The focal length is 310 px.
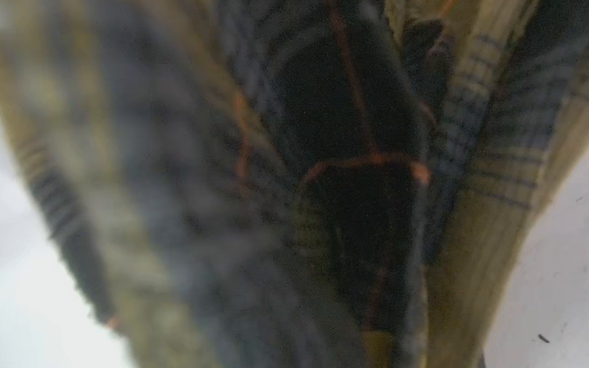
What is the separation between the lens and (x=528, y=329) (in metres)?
0.16

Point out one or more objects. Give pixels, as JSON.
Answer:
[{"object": "blurred olive shirt", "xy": [287, 204]}]

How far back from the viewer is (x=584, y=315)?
155 millimetres

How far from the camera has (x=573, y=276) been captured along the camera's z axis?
15.6 cm

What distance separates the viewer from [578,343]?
0.15 metres

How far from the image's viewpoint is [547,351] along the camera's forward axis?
6.24 inches

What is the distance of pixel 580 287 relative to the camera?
15.5 centimetres
